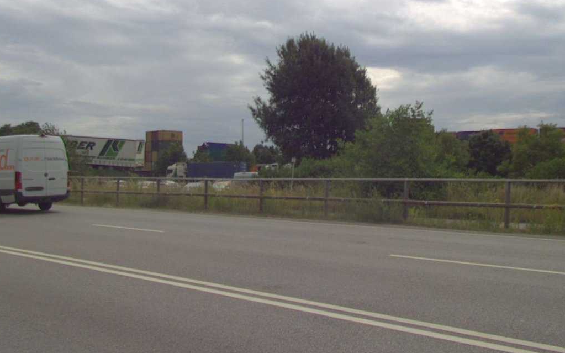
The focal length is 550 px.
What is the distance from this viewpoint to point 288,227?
1396 centimetres

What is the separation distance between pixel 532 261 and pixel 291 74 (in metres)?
37.2

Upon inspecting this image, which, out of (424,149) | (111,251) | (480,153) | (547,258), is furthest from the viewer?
(480,153)

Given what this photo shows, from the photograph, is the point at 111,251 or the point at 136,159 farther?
the point at 136,159

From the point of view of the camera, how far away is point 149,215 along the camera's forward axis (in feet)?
59.9

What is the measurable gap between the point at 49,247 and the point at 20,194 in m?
8.82

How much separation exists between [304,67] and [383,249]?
3455cm

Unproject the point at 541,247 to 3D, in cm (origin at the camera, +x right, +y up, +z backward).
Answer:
(466, -123, -994)

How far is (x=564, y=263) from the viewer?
27.3 feet

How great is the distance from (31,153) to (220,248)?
10432 mm

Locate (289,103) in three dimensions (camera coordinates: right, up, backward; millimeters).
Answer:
(549, 5845, -45327)

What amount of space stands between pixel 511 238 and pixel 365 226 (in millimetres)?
3883

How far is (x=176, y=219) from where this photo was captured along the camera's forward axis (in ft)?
55.2

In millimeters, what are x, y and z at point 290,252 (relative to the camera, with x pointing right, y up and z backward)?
(153, -1300, -9817)

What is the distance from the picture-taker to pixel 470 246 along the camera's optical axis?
1043cm

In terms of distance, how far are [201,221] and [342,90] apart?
29.0 metres

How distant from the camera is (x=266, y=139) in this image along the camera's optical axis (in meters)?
47.3

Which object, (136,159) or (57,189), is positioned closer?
(57,189)

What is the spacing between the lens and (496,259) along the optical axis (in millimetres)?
8850

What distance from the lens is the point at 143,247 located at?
420 inches

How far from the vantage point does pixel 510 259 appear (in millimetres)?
8619

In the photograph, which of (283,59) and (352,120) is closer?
(352,120)

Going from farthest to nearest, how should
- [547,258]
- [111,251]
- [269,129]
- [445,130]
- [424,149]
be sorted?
1. [269,129]
2. [445,130]
3. [424,149]
4. [111,251]
5. [547,258]
